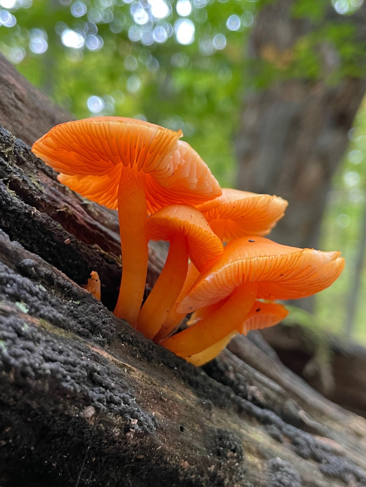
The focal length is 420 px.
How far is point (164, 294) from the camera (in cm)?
10.2
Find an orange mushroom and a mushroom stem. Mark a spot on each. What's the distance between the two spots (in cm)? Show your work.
Orange mushroom: pixel (127, 182), depth ~ 10.1 cm
Mushroom stem: pixel (131, 244), depth ~ 10.0 cm
Gap in the image plane ~ 1.5 cm
Depth gap = 10.1 - 10.0 = 0.1 cm
Distance = sqrt(gap in the image plane**2 + depth gap**2) = sqrt(1.5**2 + 0.1**2) = 1.5 cm
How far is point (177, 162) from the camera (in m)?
0.091
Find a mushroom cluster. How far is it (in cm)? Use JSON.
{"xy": [191, 231], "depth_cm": 9.4}
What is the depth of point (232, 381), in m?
0.122
